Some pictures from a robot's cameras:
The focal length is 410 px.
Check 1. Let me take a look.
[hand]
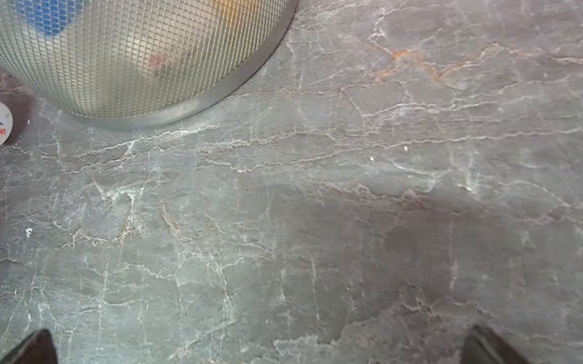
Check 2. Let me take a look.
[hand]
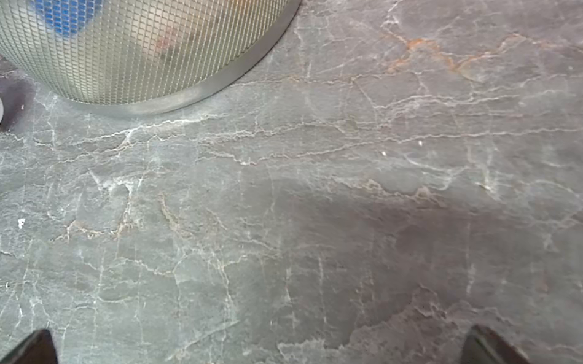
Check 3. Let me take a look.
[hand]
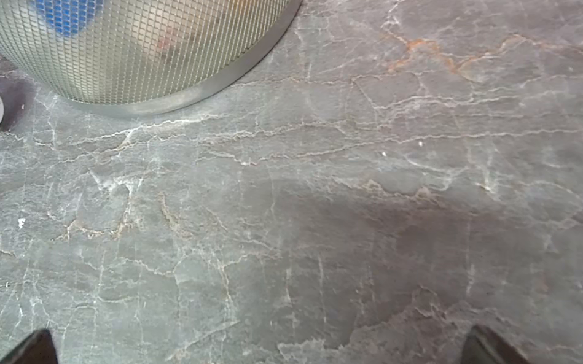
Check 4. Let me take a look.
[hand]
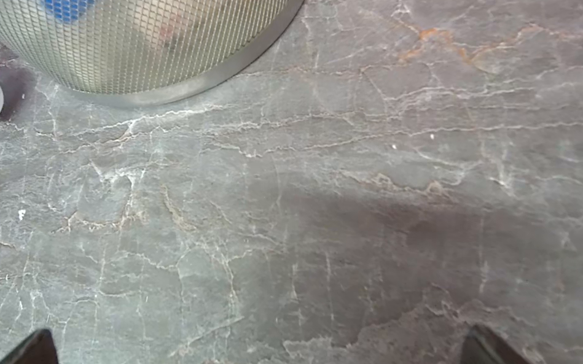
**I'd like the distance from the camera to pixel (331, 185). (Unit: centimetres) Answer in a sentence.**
Seen from the camera, pixel (331, 185) lies at a depth of 20.6 centimeters.

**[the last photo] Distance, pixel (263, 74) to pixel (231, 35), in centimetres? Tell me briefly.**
The distance from pixel (263, 74) to pixel (231, 35) is 3.0 centimeters.

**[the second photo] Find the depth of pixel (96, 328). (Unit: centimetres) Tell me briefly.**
The z-distance from the camera to pixel (96, 328) is 20.6 centimeters.

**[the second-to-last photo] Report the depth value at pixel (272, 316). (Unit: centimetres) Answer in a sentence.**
From where the picture was taken, pixel (272, 316) is about 19.7 centimeters away.

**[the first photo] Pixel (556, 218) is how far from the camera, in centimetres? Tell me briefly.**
Measured from the camera, pixel (556, 218) is 20.4 centimeters away.

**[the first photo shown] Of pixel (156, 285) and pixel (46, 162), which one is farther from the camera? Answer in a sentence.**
Measured from the camera, the farther of pixel (46, 162) and pixel (156, 285) is pixel (46, 162).

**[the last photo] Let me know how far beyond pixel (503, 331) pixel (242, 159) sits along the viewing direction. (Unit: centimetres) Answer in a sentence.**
The depth of pixel (242, 159) minus the depth of pixel (503, 331) comes out to 4.0 centimeters.

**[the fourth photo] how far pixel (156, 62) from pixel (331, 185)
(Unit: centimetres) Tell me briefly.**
From pixel (156, 62) to pixel (331, 185) it is 10.8 centimeters.

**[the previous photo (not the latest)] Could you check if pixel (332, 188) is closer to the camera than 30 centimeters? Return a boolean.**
True

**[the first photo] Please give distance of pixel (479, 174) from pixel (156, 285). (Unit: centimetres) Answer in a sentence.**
Measured in 3D, the distance from pixel (479, 174) to pixel (156, 285) is 17.2 centimeters.

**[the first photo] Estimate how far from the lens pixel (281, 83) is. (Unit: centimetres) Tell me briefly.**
Pixel (281, 83) appears at a camera distance of 25.3 centimeters.

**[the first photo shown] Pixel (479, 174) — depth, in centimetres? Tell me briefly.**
The z-distance from the camera to pixel (479, 174) is 21.6 centimeters.

